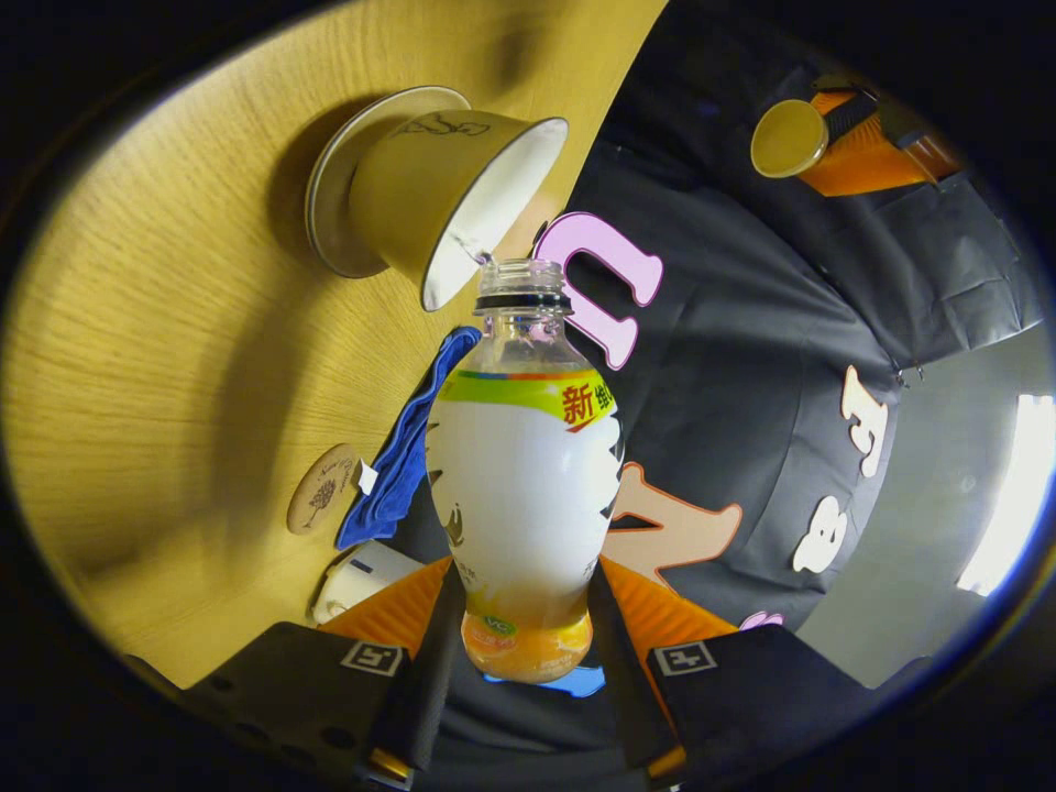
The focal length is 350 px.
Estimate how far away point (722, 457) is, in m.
0.64
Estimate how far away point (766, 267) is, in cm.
61.6
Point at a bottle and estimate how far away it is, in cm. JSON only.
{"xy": [525, 427], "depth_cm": 8.0}
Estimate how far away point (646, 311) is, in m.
0.65
